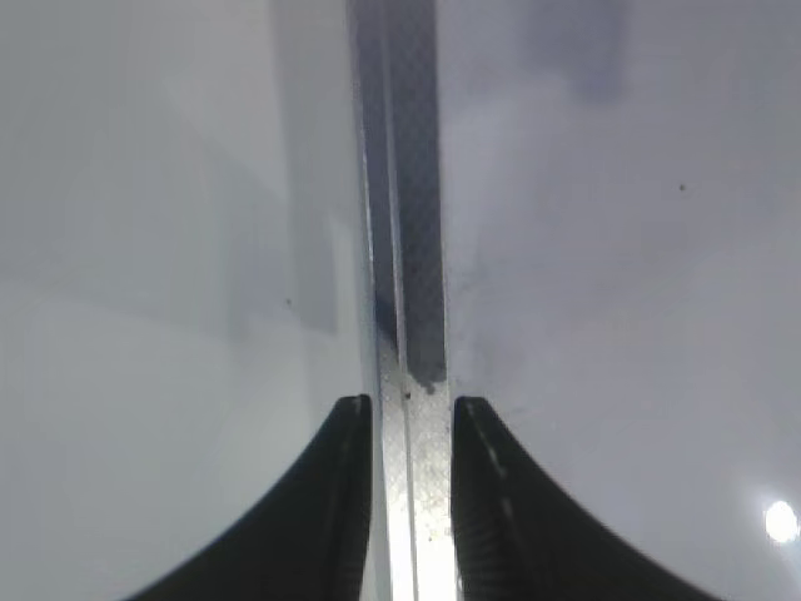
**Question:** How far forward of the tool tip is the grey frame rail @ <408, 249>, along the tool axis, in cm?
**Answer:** To be level with the grey frame rail @ <408, 249>, the gripper must still advance 3.2 centimetres.

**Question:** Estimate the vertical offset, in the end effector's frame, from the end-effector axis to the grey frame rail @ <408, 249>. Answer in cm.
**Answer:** The gripper's vertical error to the grey frame rail @ <408, 249>, expressed in its own frame, is 2.9 centimetres up.

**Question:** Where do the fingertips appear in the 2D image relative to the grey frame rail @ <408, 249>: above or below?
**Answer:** The fingertips appear below the grey frame rail @ <408, 249> in the 2D image.

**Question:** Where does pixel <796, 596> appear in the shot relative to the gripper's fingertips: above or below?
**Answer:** Pixel <796, 596> appears below the gripper's fingertips in the shot.

